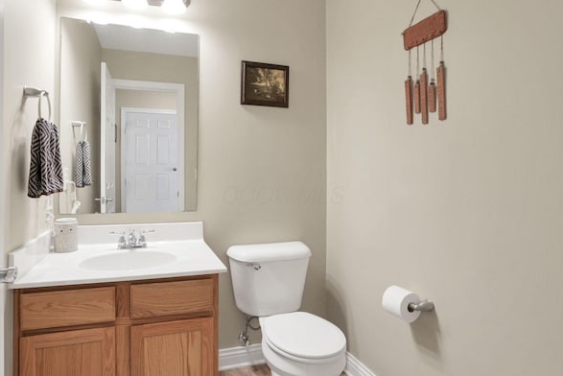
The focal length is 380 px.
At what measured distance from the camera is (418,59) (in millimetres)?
1649

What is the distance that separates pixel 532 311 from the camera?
1.17 metres

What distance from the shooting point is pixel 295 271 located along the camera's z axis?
7.02ft

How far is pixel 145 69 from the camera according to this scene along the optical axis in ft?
6.85

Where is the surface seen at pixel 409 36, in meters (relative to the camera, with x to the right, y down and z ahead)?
(0.57, -0.67, 1.69)

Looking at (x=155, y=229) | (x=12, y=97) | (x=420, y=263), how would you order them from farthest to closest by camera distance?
1. (x=155, y=229)
2. (x=420, y=263)
3. (x=12, y=97)

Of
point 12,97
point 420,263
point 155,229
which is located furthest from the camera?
point 155,229

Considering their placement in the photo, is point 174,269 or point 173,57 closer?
point 174,269

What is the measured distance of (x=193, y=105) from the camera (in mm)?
2174

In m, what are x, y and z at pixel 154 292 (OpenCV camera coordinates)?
(-0.52, 0.43, 1.54)

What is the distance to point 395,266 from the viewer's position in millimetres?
1799

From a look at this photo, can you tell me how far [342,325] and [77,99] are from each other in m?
1.96

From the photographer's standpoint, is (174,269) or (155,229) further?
(155,229)

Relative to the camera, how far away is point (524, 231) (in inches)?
47.1

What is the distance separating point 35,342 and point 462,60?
1.91 meters

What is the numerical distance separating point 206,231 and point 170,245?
237 mm

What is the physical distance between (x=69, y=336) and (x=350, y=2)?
2162 millimetres

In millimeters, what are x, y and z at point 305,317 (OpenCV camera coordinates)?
(120, 651, 1884)

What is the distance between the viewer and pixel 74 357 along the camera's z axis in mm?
1439

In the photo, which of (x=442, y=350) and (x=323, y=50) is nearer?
(x=442, y=350)

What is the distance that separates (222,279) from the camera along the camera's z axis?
2.25m

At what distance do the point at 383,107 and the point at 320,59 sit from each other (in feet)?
2.44

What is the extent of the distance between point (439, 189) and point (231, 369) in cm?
160
